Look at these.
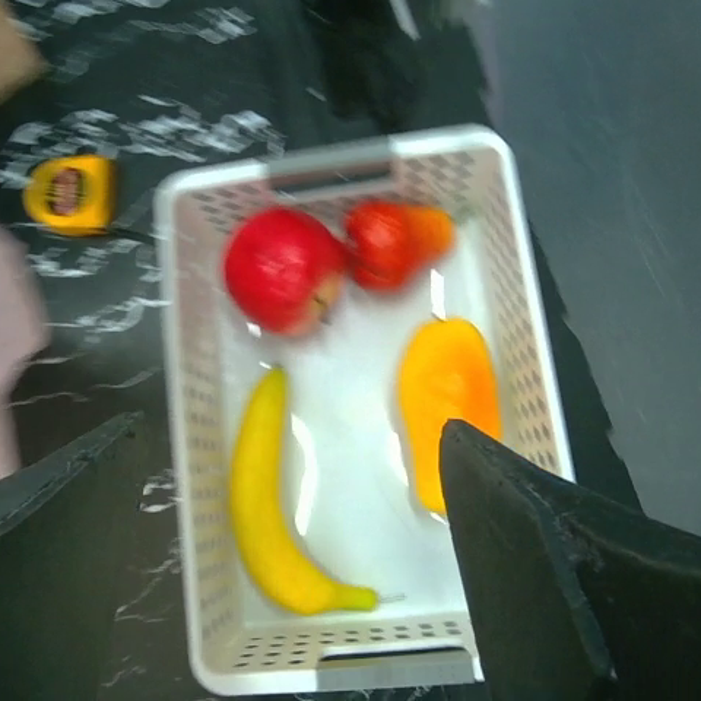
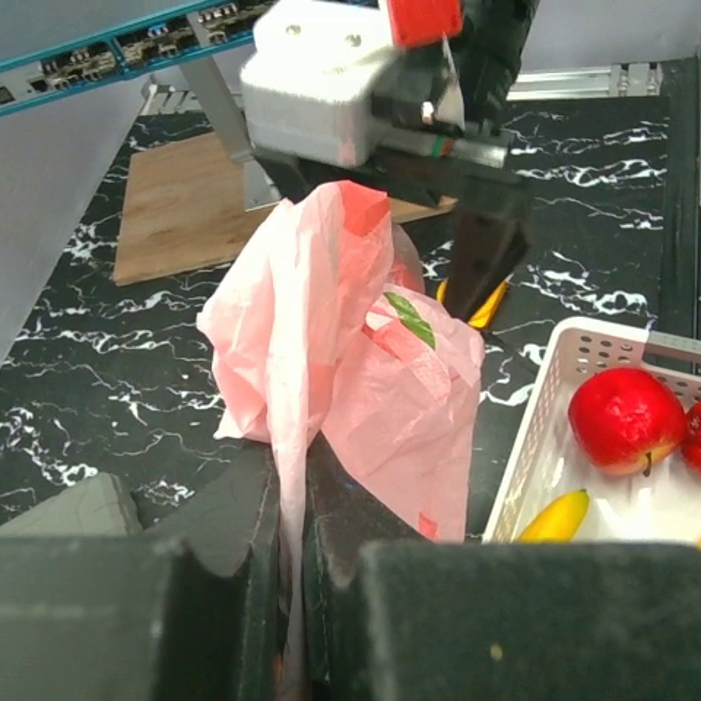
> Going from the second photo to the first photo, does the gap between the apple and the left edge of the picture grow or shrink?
shrink
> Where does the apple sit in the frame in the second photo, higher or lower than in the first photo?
lower
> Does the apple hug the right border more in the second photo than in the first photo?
yes
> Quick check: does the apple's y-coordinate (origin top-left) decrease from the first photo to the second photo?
no
